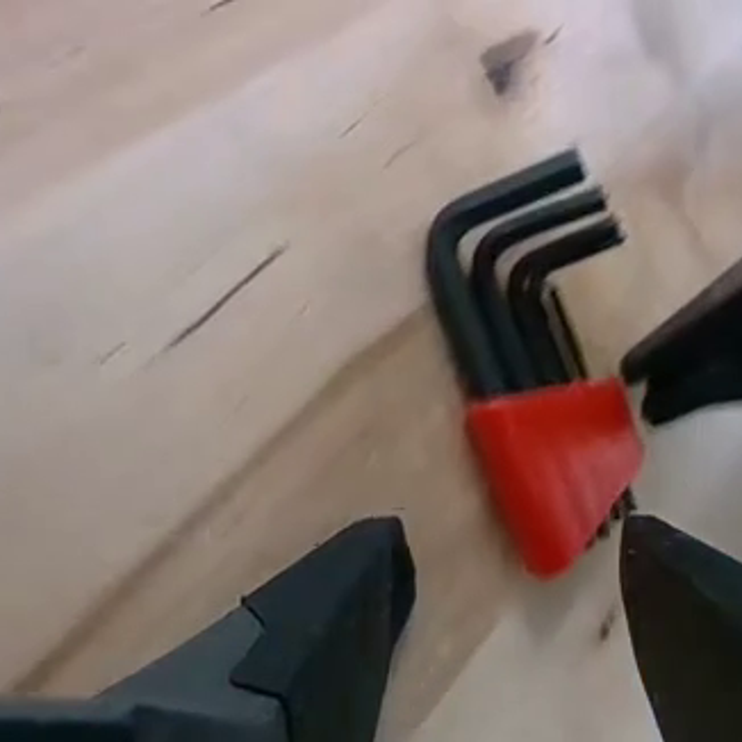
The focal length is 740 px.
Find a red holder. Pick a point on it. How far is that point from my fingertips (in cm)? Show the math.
Where the fingertips would meet: pixel (502, 544), depth ≈ 11.0 cm
Red holder: pixel (554, 465), depth ≈ 12.1 cm
Forward = object depth - fingertip depth = 12.1 - 11.0 = 1.1 cm
Right of the fingertips ≈ 1.0 cm
Down from the fingertips ≈ -1.1 cm
Straight-line distance = sqrt(forward^2 + right^2 + down^2) = sqrt(1.1^2 + 1.0^2 + (-1.1)^2) = 1.8 cm
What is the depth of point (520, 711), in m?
0.121
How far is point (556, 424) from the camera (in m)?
0.123
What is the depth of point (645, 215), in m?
0.150
